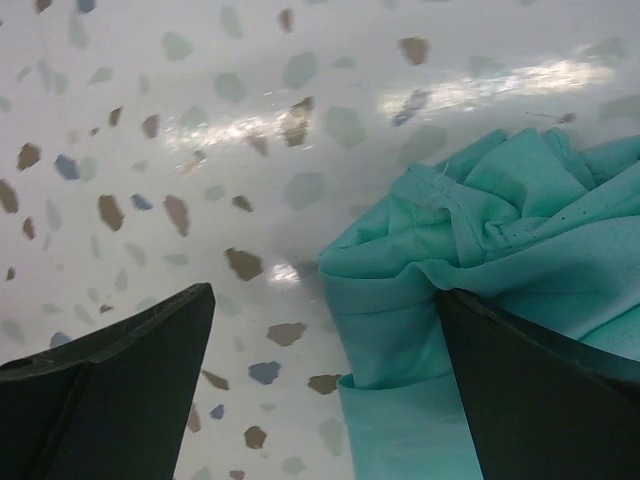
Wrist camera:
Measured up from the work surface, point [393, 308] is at 1.8 centimetres.
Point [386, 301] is 2.0 centimetres above the work surface.
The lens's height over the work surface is 15.8 centimetres.
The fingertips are 2.4 centimetres off the work surface.
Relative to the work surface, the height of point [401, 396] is 1.9 centimetres.
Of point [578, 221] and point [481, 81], point [481, 81] is lower.
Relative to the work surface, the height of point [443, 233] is 1.6 centimetres.
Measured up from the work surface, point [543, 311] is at 2.4 centimetres.
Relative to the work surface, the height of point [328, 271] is 1.6 centimetres.
